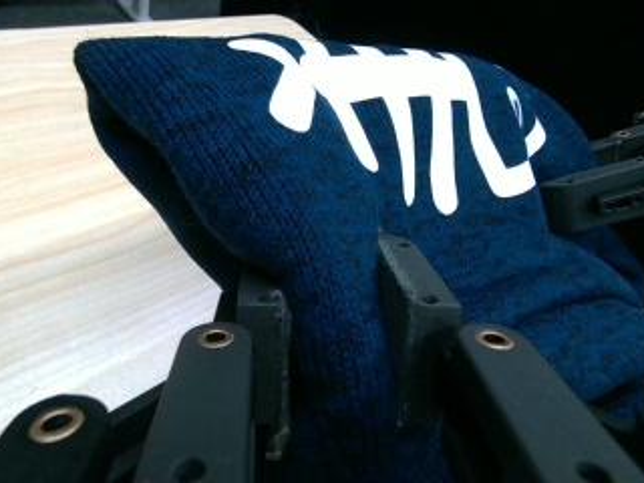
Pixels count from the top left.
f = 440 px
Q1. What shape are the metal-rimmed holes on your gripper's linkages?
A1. They are round, like small rings.

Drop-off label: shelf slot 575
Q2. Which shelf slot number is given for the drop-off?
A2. Slot 575

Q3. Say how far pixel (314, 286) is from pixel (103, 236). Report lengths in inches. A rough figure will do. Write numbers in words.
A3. nine inches

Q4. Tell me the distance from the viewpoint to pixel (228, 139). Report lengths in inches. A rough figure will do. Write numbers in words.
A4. three inches

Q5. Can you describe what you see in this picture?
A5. Your dark gripper jaws are around a fold of blue knit fabric with a white printed design, beside a light wood-grain tabletop, and part of another dark gripper is visible at the right.

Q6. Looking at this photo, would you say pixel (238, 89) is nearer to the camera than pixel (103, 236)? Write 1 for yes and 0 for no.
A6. 1

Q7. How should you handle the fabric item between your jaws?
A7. Grip it firmly enough that it doesn't slip, and move it slowly so the knit doesn't snag or stretch.

